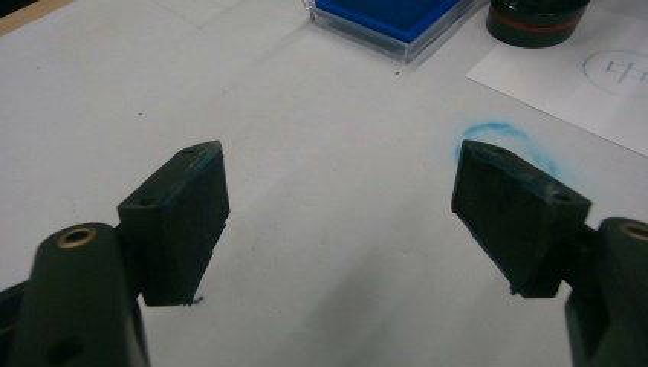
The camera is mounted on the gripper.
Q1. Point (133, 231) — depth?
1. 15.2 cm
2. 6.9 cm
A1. 2. 6.9 cm

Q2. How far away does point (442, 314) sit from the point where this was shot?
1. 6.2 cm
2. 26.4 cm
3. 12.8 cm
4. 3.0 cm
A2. 3. 12.8 cm

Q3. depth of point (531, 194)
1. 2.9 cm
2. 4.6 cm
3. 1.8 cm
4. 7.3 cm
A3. 4. 7.3 cm

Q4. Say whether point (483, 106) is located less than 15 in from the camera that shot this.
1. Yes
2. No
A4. 1. Yes

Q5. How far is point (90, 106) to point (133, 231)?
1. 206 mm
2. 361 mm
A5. 1. 206 mm

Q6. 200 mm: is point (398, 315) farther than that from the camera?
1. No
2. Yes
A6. 1. No

